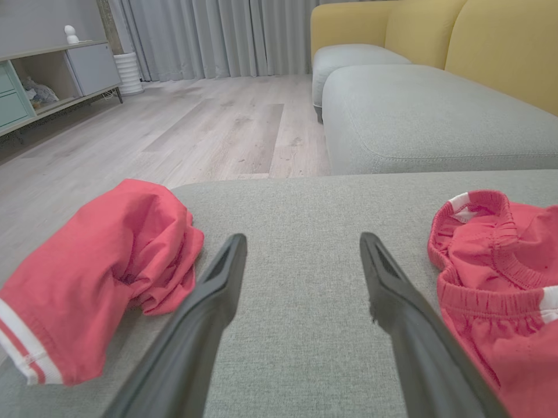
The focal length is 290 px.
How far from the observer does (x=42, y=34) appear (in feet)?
7.497

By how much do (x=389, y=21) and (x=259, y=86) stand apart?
131.0 cm

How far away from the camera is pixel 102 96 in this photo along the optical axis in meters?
2.872

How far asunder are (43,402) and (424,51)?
1991 mm

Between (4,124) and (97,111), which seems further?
(97,111)

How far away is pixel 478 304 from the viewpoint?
0.161 m

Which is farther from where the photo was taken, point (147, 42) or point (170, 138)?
point (147, 42)

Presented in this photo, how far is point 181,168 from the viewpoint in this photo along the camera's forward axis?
4.587ft

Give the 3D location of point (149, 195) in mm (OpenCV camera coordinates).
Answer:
(-124, -12, 283)

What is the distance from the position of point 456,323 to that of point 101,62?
300.8 centimetres

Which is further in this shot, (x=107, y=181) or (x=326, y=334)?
(x=107, y=181)

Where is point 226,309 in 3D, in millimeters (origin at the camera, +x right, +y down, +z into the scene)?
(-14, 28, 79)

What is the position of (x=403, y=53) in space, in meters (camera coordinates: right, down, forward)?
(0.860, -1.081, 1.911)

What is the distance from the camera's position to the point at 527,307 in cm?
15.2

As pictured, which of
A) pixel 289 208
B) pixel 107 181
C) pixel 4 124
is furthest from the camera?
pixel 4 124

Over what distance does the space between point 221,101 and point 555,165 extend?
7.748 ft

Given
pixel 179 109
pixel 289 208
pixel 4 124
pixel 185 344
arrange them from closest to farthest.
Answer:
pixel 185 344 < pixel 289 208 < pixel 4 124 < pixel 179 109

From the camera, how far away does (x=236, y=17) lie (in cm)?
321.3

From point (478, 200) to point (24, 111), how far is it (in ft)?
7.682

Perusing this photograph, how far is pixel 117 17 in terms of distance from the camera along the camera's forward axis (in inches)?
128.50

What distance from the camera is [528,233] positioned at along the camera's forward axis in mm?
213

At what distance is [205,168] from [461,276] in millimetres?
1302

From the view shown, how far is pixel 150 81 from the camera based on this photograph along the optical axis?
11.922 ft
